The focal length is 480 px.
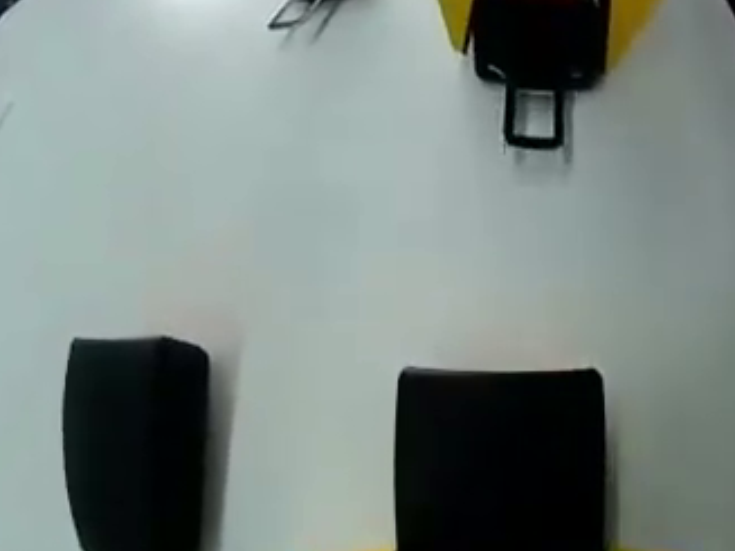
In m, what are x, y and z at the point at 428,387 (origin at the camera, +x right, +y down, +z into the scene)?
(0.013, 0.026, 0.106)

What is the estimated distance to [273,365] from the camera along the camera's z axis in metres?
0.15

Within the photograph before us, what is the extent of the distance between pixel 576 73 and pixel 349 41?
0.11 metres

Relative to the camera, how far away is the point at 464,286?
146 millimetres

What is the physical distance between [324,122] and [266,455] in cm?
12.8

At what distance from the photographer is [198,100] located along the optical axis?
0.728ft

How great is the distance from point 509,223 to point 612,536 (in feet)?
0.34

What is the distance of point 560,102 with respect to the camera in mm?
162

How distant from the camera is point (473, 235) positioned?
0.15 meters

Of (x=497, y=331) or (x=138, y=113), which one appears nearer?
(x=497, y=331)

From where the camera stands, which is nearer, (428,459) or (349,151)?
(428,459)

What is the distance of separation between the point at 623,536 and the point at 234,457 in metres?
0.12

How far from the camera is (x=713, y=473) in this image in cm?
10.2

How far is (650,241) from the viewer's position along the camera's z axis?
136 mm

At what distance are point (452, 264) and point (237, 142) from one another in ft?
0.37

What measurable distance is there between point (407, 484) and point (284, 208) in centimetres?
11.3

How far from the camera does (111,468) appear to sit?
124 millimetres

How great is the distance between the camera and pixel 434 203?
0.528 ft

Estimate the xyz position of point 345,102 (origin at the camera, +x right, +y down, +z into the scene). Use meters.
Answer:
(-0.012, -0.073, 0.193)

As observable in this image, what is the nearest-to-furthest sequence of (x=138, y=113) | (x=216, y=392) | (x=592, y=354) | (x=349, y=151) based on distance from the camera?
1. (x=592, y=354)
2. (x=216, y=392)
3. (x=349, y=151)
4. (x=138, y=113)

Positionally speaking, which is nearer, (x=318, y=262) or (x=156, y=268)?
(x=318, y=262)

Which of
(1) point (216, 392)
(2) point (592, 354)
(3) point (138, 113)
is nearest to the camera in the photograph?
(2) point (592, 354)

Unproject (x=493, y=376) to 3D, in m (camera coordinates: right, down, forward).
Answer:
(0.028, 0.023, 0.102)
